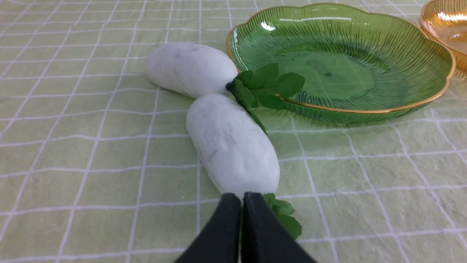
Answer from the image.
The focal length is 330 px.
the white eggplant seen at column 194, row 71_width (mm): 54
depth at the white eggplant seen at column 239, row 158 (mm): 236
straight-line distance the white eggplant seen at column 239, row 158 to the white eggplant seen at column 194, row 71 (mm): 126
